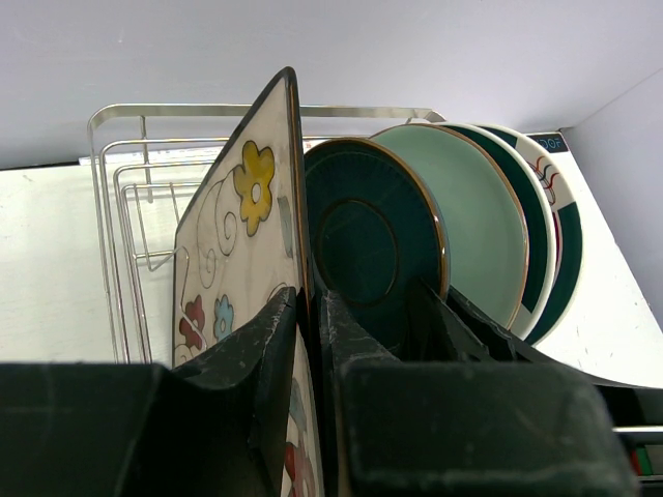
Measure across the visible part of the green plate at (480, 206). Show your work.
Real size: about 14.6 cm
Edges: (421, 124), (519, 306)
Size in pixels = sqrt((519 - 421)^2 + (306 - 124)^2) = 207 px
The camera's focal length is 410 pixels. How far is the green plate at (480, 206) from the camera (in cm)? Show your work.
Distance from the camera = focal length * real size / size in pixels = 410 * 14.6 / 207 = 28.9 cm
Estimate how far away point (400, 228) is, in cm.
22.1
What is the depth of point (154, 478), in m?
0.039
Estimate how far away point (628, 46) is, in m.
0.482
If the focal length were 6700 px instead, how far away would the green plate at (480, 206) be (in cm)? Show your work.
Distance from the camera = focal length * real size / size in pixels = 6700 * 14.6 / 207 = 472.6 cm
